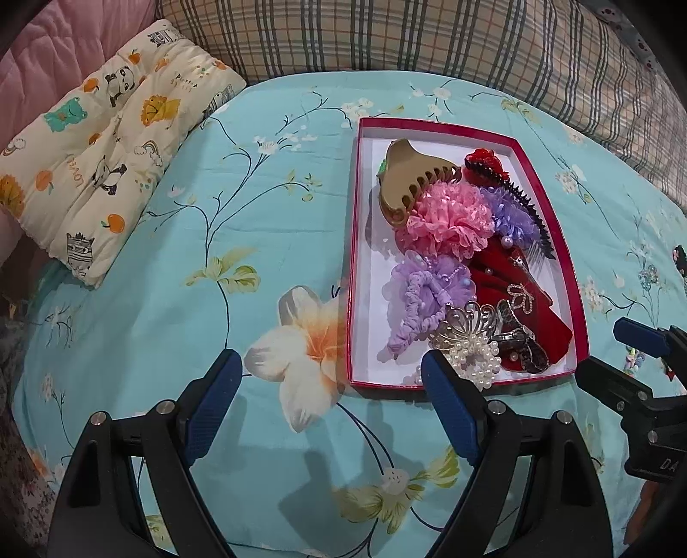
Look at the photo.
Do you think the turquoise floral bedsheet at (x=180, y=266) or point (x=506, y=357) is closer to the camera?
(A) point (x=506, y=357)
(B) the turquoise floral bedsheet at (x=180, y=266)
A
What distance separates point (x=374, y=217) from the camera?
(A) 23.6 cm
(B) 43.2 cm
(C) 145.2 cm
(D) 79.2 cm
A
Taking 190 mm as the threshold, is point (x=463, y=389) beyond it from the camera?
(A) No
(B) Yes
A
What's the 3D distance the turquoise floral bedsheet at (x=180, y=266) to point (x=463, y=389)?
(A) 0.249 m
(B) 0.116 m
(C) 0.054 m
A
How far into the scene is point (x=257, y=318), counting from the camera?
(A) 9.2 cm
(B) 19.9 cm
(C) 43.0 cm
B
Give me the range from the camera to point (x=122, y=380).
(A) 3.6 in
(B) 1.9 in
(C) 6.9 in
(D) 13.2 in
C
